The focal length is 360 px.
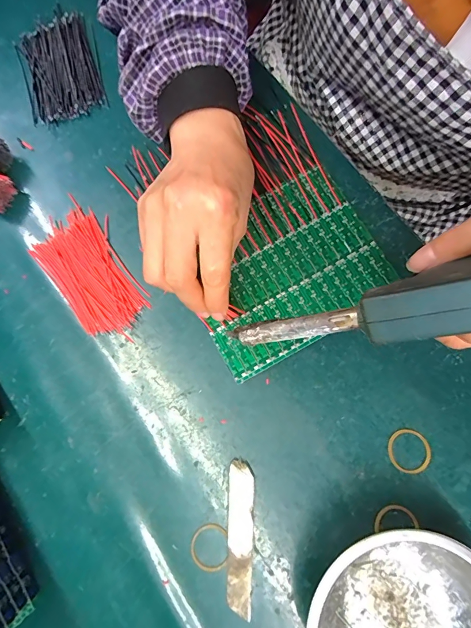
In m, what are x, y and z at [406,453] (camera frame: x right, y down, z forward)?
(0.129, 0.105, 0.272)

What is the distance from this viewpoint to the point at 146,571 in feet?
0.869

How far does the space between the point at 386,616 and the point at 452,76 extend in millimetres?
353

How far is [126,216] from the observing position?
316mm

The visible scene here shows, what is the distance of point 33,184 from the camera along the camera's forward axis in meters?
0.329

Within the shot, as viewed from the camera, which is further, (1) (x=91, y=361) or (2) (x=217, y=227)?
(1) (x=91, y=361)

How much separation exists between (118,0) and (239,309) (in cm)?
25.3

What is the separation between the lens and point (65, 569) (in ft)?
0.876

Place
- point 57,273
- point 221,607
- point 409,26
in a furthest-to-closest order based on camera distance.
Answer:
point 57,273 > point 221,607 > point 409,26

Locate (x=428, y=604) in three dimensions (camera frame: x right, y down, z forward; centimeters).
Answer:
(13.4, 20.2, 25.1)

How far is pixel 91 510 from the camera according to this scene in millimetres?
274

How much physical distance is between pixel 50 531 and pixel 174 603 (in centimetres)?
10.6

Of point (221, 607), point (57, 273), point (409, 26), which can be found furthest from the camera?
point (57, 273)

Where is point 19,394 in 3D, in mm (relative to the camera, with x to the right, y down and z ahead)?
(-176, 66, 295)

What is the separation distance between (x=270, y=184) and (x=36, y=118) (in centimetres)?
22.9

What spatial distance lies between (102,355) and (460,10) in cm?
32.1

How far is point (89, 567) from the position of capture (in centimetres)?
26.7

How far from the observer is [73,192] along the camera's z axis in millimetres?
323

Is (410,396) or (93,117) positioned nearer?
(410,396)

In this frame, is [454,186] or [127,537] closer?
[127,537]

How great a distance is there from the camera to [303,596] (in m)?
0.258

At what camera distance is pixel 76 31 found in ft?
1.138

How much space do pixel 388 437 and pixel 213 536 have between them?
15.1 cm
